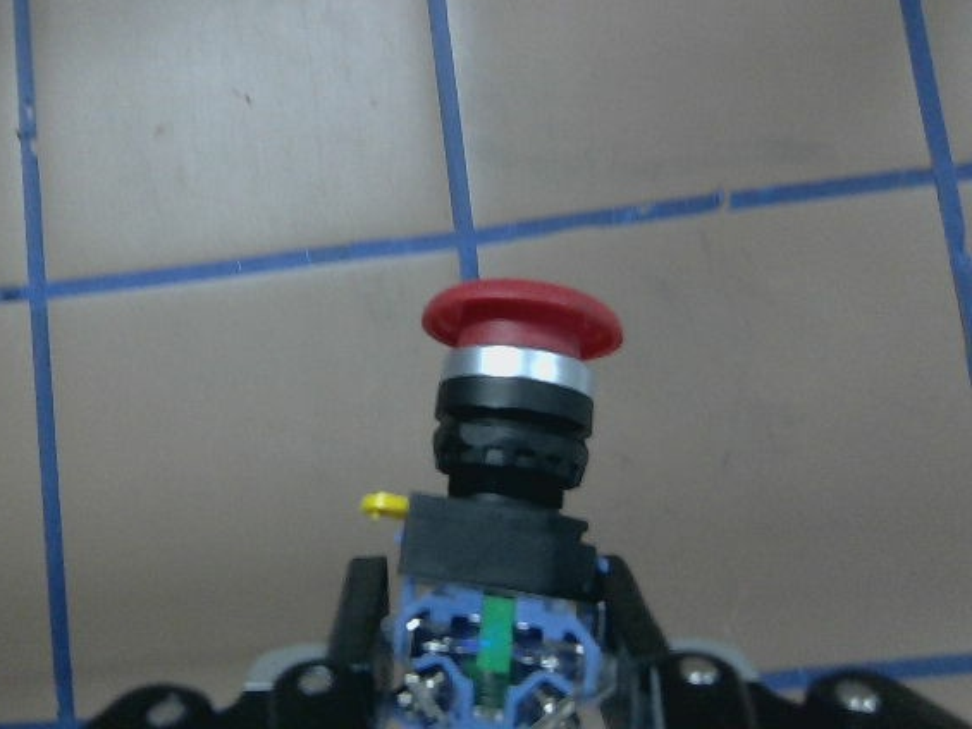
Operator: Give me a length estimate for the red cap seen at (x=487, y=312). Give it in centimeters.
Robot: Best guess, 4 centimeters.
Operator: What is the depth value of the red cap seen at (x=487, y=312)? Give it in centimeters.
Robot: 15 centimeters from the camera.
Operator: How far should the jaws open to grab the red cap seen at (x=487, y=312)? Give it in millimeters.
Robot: I'd say 12 millimeters.
